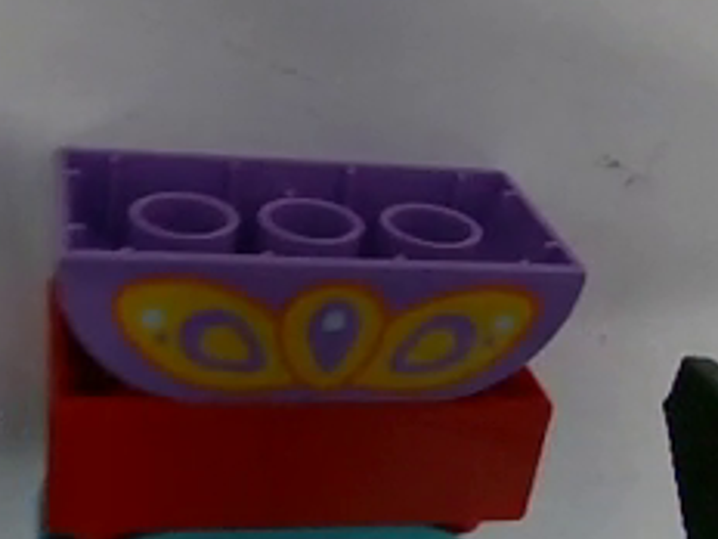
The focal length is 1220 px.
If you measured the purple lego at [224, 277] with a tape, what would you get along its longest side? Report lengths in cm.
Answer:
6 centimetres
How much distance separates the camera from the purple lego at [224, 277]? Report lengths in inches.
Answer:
5 inches
